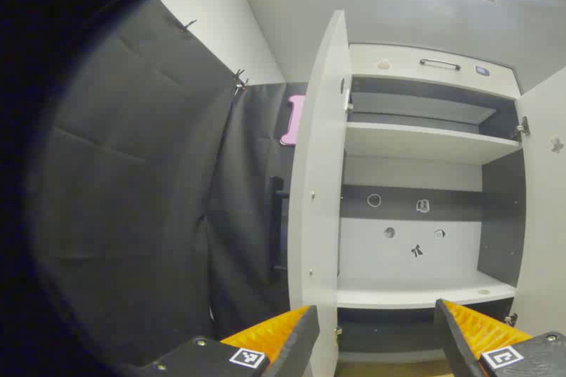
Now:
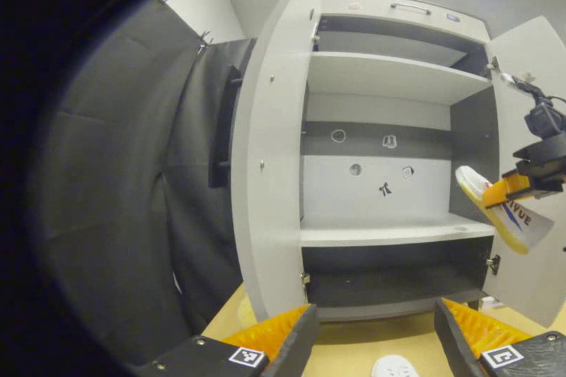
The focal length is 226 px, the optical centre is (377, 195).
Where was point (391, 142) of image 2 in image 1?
[424, 206]
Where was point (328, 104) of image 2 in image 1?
[364, 168]
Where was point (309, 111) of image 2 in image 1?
[347, 175]
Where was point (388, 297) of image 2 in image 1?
[411, 349]
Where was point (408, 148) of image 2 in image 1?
[440, 212]
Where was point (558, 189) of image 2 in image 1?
moved
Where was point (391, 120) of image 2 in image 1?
[425, 183]
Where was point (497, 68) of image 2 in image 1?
[526, 131]
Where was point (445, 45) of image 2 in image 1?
[475, 104]
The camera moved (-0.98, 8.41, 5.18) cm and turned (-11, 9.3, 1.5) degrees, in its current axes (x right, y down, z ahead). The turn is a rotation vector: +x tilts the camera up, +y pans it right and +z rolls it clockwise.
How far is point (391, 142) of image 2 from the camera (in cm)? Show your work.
Same point in image 1: (424, 206)
Lens distortion: too large to triangulate
Estimated depth ≈ 69.9 cm
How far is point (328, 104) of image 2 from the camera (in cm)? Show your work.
Same point in image 1: (364, 168)
Lens distortion: too large to triangulate
Estimated depth ≈ 64.5 cm
